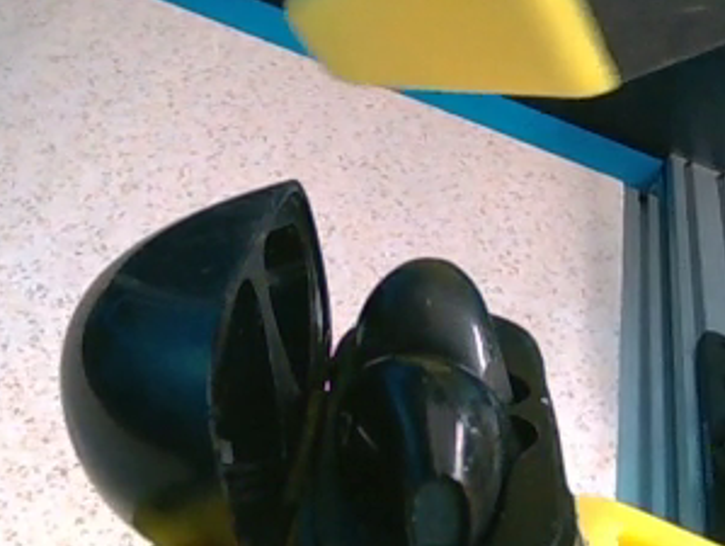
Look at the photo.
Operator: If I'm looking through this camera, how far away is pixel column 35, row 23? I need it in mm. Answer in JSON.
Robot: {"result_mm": 638}
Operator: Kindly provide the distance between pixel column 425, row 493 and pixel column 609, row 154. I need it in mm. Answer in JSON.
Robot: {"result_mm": 722}
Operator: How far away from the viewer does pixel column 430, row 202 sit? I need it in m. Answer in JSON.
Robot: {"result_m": 0.620}
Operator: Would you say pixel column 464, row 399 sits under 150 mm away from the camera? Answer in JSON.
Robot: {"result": true}
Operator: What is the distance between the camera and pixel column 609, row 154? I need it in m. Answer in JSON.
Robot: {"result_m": 0.748}
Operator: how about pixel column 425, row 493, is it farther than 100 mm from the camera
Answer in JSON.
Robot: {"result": false}
